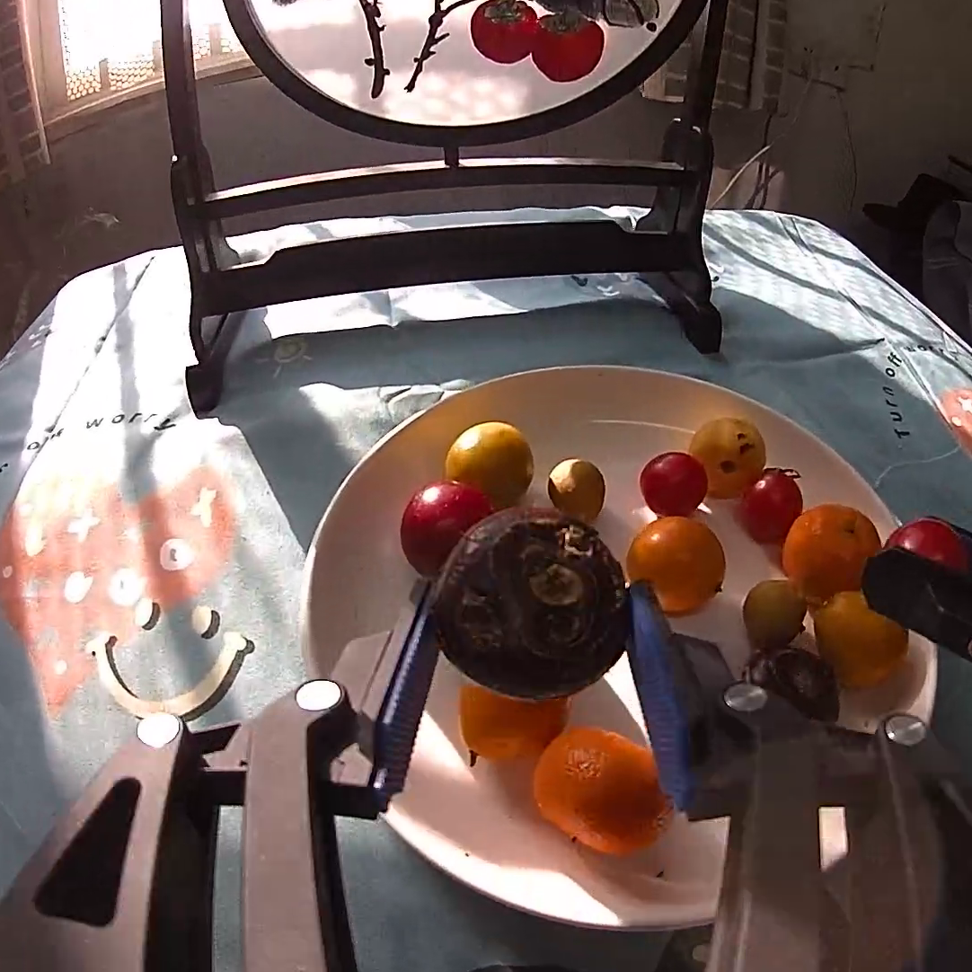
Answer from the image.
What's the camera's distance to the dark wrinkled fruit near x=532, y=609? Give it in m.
0.106 m
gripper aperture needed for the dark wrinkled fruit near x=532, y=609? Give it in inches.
1.6 in
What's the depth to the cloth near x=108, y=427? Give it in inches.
10.7 in
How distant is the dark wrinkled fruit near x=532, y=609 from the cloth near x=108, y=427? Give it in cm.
31.7 cm
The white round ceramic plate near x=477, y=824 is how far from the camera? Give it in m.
0.143 m
